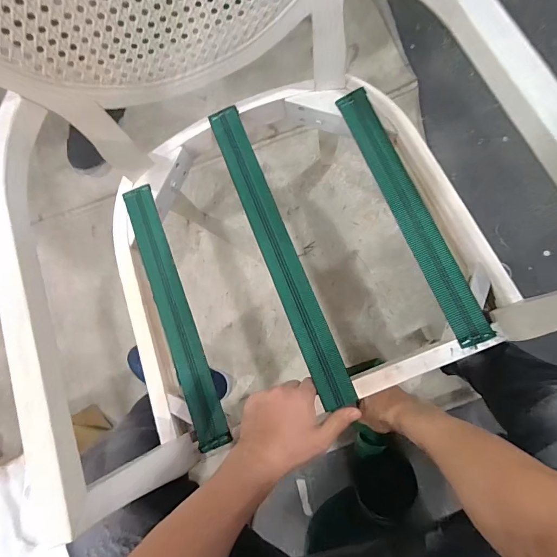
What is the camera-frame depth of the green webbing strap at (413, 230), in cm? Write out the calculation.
Edges: (346, 94), (479, 342)
True size parallel to the image plane ≈ 39.3 cm
Size in the image = √((479 − 346)² + (342 − 94)²) = 281 px
Focal length ≈ 360 px
Distance from the camera = focal length × true size ÷ size in the image = 360 × 39.3 ÷ 281 = 50.3 cm
